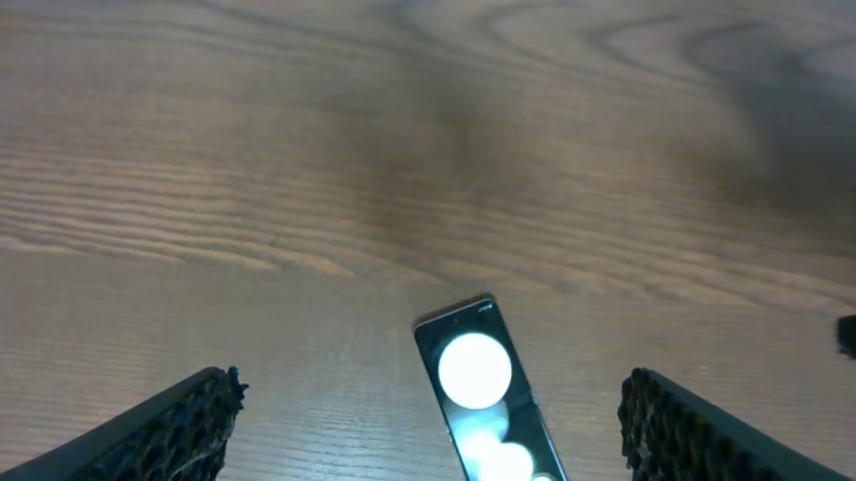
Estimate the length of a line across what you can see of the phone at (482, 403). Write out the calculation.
Physical size ~ 6.9 cm
Edge pixels: (444, 419), (529, 385)
Size in pixels = sqrt((529 - 444)**2 + (419 - 385)**2) = 92 px
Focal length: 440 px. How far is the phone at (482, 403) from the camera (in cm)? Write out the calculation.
Distance from the camera = focal length * physical size / size in pixels = 440 * 6.9 / 92 = 33.0 cm
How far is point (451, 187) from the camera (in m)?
0.369
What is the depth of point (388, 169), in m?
0.369
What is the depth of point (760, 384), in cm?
34.9
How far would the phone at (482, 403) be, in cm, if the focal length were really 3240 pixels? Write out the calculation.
Distance from the camera = focal length * physical size / size in pixels = 3240 * 6.9 / 92 = 243.0 cm
